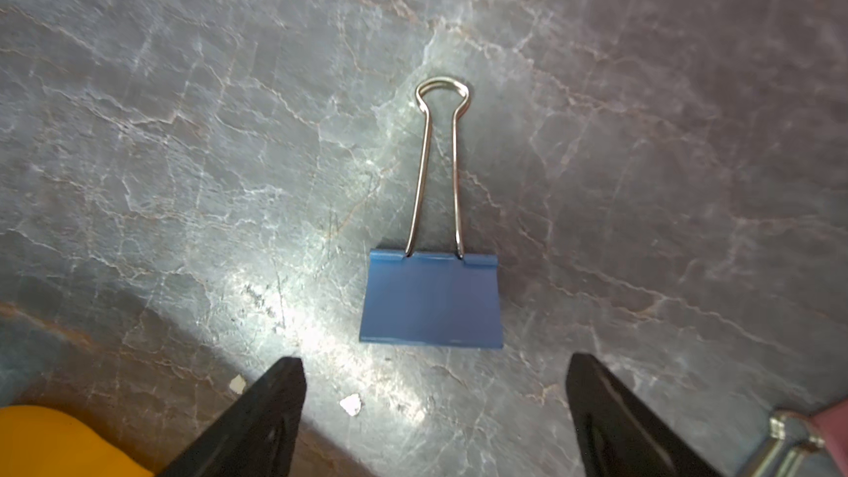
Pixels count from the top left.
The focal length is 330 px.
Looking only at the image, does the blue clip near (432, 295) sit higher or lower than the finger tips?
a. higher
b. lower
a
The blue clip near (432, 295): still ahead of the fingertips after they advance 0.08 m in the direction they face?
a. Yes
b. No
b
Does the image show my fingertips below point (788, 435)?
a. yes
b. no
b
